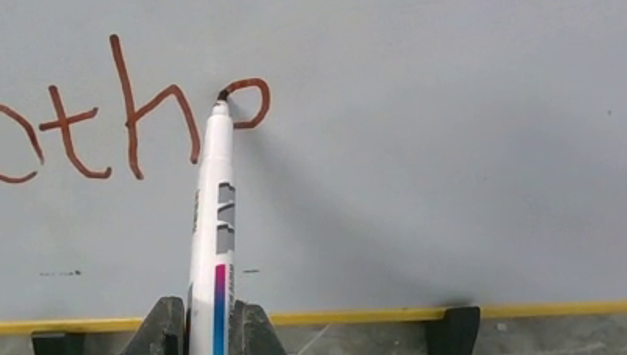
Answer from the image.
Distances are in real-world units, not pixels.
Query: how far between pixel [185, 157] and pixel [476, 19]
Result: 9.6 cm
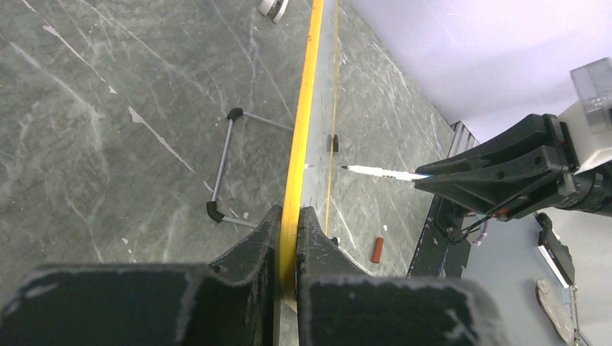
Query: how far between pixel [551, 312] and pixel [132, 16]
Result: 99.7 cm
